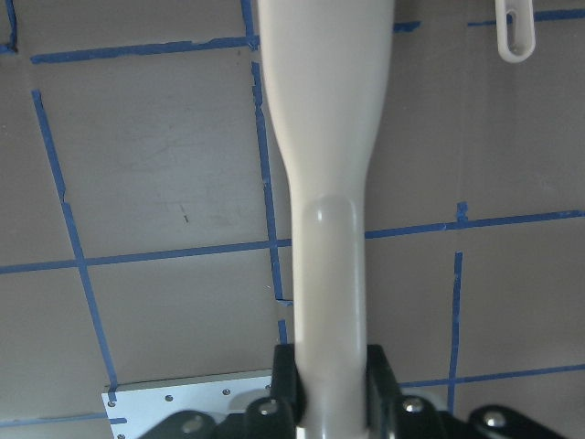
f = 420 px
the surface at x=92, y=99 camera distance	18.4 inches
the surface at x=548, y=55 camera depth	18.9 inches
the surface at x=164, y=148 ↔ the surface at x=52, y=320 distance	11.0 inches
